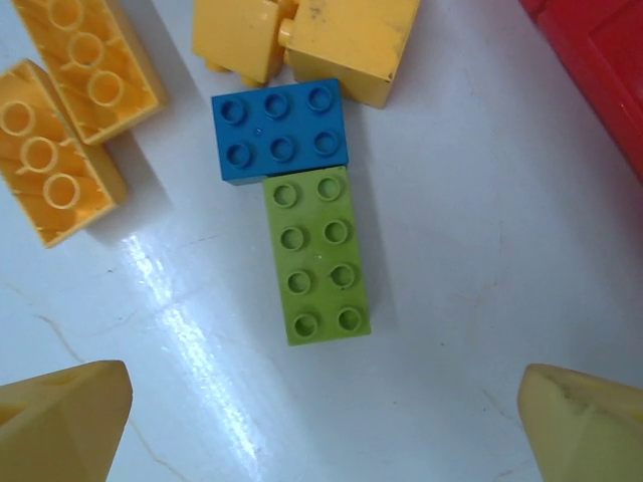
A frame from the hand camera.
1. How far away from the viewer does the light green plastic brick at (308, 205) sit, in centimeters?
14.7
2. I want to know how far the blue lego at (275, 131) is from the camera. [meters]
0.146
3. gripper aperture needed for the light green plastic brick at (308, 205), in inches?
1.2
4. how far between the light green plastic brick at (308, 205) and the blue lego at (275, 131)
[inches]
1.2
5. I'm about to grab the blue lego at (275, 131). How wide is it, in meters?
0.031
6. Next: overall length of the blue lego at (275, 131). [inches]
1.8
